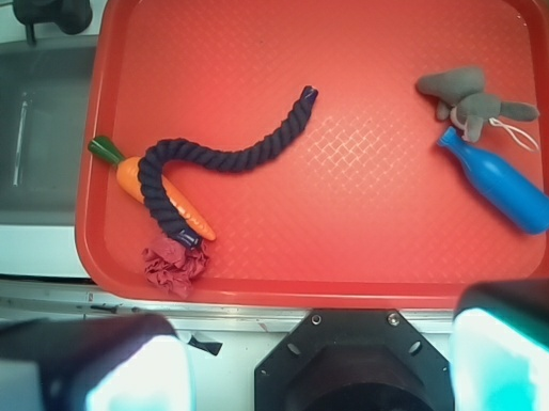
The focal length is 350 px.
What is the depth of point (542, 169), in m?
0.30
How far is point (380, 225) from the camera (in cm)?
29.5
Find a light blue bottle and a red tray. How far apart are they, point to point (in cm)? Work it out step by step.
Light blue bottle: pixel (520, 201), depth ≈ 27.5 cm
Red tray: pixel (364, 217), depth ≈ 29.5 cm
Difference across the image ≈ 12.3 cm
Depth difference = 29.5 − 27.5 = 2.0 cm
Distance = √(difference across the image² + depth difference²) = √(12.3² + 2.0²) = 12.5 cm
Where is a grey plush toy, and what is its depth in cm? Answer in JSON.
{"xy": [459, 87], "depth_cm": 27.8}
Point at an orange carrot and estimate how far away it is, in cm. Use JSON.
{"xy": [100, 145], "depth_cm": 27.7}
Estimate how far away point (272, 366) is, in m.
0.26
